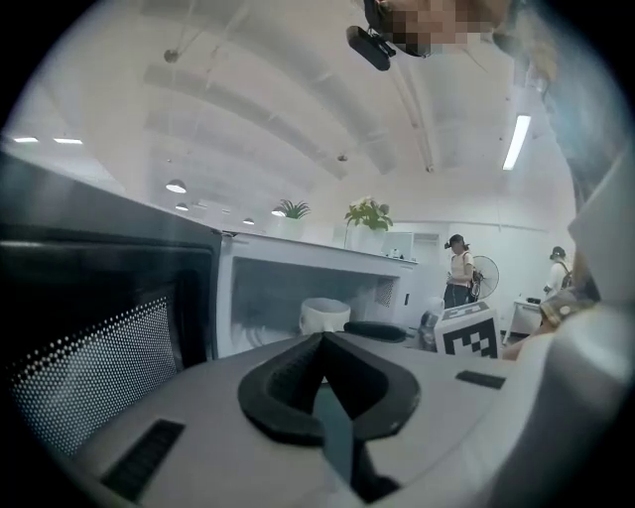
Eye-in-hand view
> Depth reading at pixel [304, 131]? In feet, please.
8.9 ft
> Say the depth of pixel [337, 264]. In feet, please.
0.7 ft
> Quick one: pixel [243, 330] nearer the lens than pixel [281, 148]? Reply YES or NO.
YES
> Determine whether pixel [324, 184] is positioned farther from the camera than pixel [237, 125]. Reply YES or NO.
YES
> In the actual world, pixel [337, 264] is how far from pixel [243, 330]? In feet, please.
0.9 ft
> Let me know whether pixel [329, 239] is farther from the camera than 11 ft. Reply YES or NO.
YES
